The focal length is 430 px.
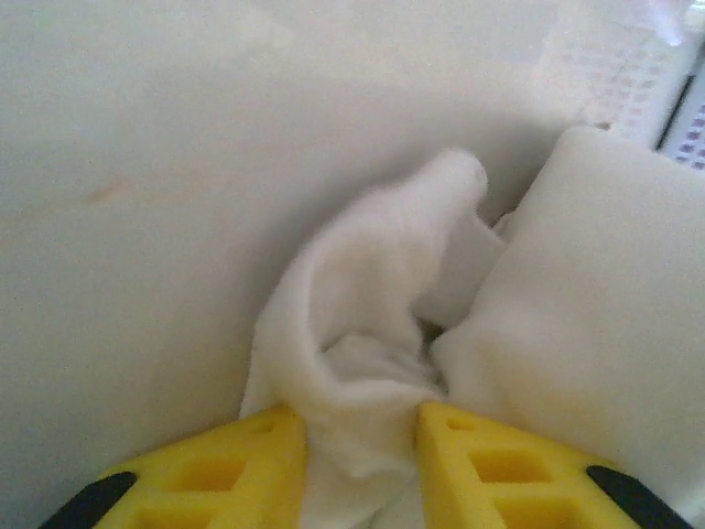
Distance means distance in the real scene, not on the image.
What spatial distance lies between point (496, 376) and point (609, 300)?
27 millimetres

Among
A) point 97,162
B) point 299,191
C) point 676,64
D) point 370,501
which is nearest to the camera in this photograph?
point 97,162

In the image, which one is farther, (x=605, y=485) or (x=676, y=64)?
(x=676, y=64)

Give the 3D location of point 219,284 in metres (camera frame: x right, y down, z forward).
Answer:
(-0.021, 0.003, 0.067)

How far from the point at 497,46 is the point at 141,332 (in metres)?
0.094

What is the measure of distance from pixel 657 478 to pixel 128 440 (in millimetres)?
88

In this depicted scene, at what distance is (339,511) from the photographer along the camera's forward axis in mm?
90

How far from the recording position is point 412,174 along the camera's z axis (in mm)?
94

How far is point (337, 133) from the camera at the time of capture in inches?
2.81

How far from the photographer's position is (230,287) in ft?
0.226

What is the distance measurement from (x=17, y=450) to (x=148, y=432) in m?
0.018

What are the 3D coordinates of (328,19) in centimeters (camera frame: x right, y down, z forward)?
(-0.3, -3.4, 6.1)

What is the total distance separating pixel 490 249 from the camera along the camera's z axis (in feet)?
0.342

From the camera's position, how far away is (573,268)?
9.3 cm

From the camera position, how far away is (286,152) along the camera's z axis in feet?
0.214

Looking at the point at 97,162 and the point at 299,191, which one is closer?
the point at 97,162

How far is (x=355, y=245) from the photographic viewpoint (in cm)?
7.7
